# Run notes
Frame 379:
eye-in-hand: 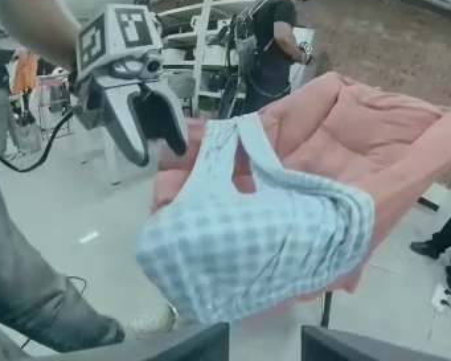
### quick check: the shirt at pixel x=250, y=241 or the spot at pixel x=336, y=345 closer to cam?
In the depth comparison of the shirt at pixel x=250, y=241 and the spot at pixel x=336, y=345, the closer one is the spot at pixel x=336, y=345.

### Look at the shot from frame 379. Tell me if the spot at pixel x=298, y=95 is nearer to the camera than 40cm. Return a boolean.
False

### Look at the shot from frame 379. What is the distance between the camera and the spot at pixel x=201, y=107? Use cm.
The estimated depth of the spot at pixel x=201, y=107 from the camera is 314.1cm.

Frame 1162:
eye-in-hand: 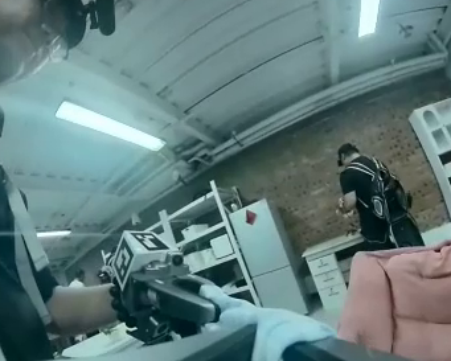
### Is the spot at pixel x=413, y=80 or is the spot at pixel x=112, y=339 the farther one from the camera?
Between the spot at pixel x=112, y=339 and the spot at pixel x=413, y=80, the one that lies farther from the camera is the spot at pixel x=413, y=80.

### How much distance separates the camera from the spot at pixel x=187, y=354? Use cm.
The distance between the lens and the spot at pixel x=187, y=354 is 6.0cm.

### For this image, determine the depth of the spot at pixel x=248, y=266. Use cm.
The spot at pixel x=248, y=266 is at a depth of 227.6cm.

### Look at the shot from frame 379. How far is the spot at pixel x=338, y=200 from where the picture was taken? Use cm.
The range from the camera to the spot at pixel x=338, y=200 is 24.9cm.

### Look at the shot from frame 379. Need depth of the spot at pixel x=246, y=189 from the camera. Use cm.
The camera's distance to the spot at pixel x=246, y=189 comes out to 66.5cm.

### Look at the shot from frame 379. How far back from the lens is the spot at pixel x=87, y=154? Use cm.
The spot at pixel x=87, y=154 appears at a camera distance of 213.0cm.

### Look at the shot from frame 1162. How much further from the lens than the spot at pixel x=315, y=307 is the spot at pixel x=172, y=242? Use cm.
Along the optical axis, the spot at pixel x=172, y=242 is offset behind the spot at pixel x=315, y=307 by 94.8cm.

